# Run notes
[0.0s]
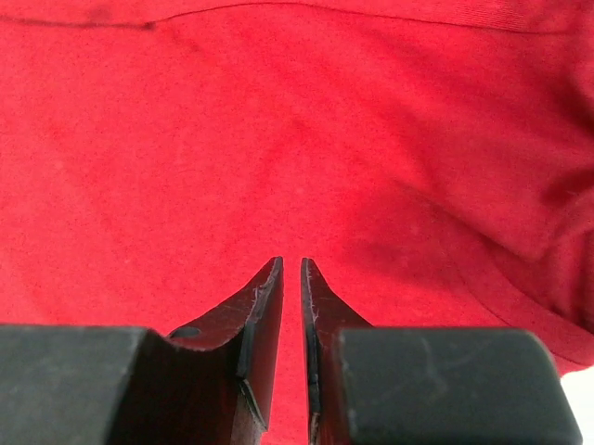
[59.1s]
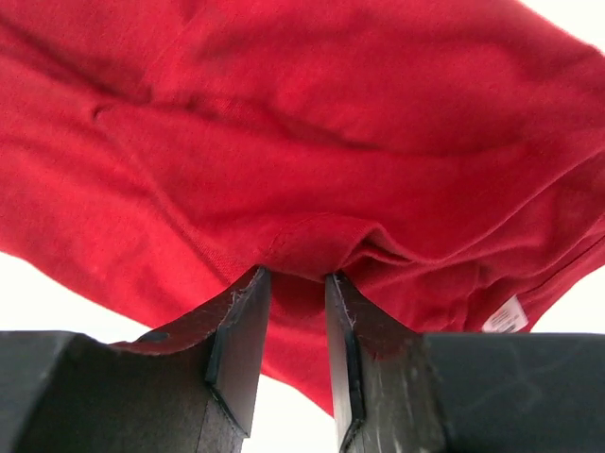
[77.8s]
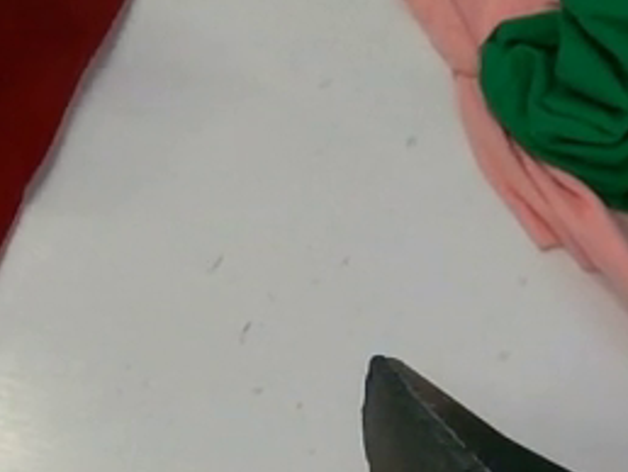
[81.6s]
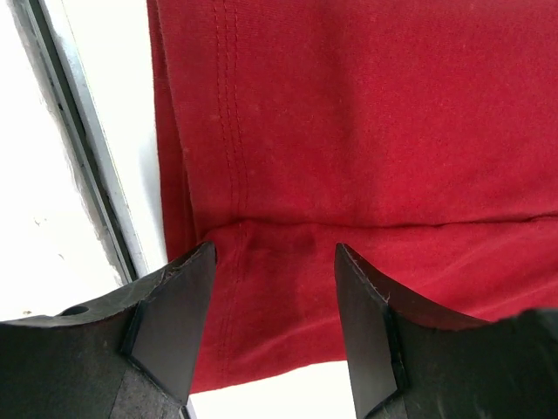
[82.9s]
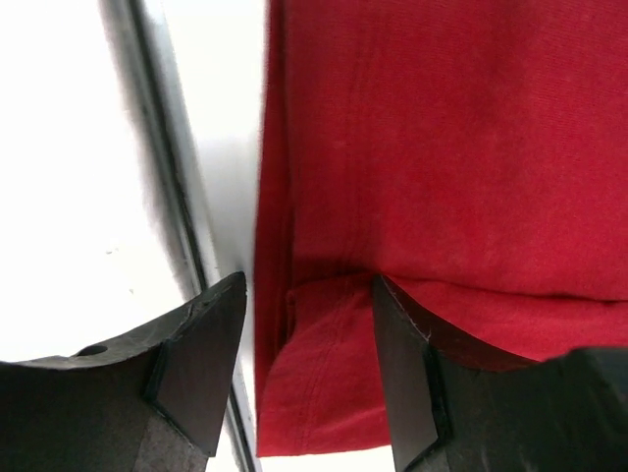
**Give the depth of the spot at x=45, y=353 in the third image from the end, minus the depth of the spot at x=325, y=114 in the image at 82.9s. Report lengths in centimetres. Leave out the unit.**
32.5

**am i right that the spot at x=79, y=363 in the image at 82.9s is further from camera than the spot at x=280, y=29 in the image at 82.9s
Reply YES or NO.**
NO.

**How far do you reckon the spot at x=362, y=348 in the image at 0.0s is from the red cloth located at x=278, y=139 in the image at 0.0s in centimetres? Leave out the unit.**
14.8

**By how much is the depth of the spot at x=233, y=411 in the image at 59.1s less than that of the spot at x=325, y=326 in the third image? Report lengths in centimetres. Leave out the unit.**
37.7

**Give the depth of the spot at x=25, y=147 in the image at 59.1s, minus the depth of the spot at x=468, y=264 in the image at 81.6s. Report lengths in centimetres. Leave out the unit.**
-5.8

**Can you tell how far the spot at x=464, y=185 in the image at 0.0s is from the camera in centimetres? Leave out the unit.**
16.1

